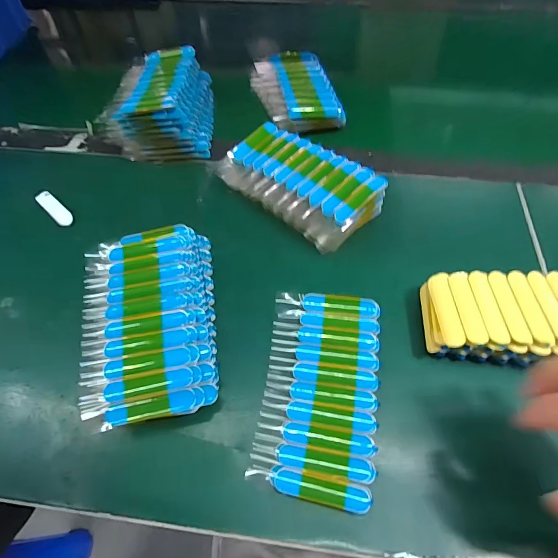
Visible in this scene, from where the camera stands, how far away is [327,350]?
301 millimetres

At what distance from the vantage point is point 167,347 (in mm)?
278

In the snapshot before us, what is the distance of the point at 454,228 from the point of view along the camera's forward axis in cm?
41.5

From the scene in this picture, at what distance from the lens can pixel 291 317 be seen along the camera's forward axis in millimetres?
319

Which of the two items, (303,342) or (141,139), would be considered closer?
(303,342)

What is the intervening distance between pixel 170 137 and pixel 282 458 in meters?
0.343

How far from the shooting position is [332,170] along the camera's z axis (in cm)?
36.3

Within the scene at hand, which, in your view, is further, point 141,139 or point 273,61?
point 273,61

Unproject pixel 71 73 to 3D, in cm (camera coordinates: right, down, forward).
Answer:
(-44.0, -43.5, 79.9)

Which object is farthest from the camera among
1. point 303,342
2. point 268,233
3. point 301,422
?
point 268,233

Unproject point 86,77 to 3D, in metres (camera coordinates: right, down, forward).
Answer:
(-0.422, -0.442, 0.830)

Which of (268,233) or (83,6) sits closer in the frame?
(268,233)

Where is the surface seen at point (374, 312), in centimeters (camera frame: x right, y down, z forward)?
(7.9, 2.8, 31.6)

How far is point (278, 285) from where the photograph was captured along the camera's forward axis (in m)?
0.394

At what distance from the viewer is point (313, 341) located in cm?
30.6

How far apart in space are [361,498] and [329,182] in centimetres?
25.8

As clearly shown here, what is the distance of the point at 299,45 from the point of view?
1.419 meters

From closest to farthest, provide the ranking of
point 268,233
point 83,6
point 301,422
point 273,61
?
point 301,422 → point 268,233 → point 273,61 → point 83,6

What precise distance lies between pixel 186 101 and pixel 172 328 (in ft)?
0.906

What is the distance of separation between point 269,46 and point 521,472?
150.3cm

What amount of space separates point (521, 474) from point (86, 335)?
0.370 m

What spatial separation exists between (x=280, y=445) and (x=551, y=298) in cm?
23.2

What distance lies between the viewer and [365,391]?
281mm
